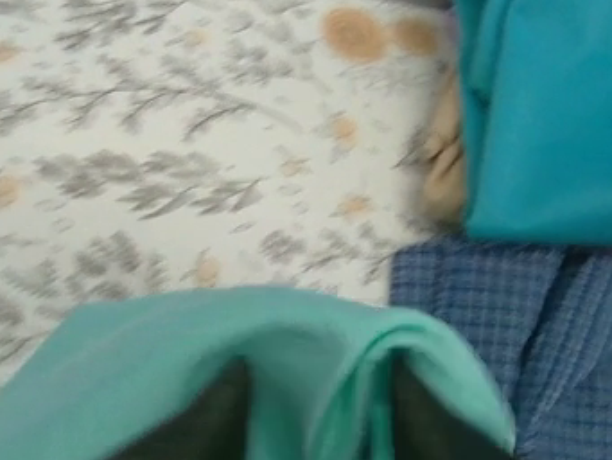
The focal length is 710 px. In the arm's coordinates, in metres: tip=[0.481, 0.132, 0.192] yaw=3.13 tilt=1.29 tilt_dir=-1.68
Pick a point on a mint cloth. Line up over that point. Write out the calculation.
Mint cloth: at (297, 349)
Going straight down, the gripper lands at: (317, 371)
Error right in the picture ≈ -0.006 m
Error up in the picture ≈ 0.002 m
Picture right, in the arm's axes = (cos(yaw), sin(yaw)) = (cos(3.13), sin(3.13)) = (-1.000, 0.012)
Picture up, in the arm's axes = (-sin(yaw), cos(yaw)) = (-0.012, -1.000)
Move = error right × picture right + error up × picture up = -0.006 × (-1.000, 0.012) + 0.002 × (-0.012, -1.000) = (0.006, -0.002) m
New position = tip + move = (0.481, 0.132) + (0.006, -0.002) = (0.487, 0.130) m
Length of the move = √(0.006² + (-0.002)²) = 0.006 m
Lined up to begin with (within 0.02 m)? 0.006 < 0.02, so yes
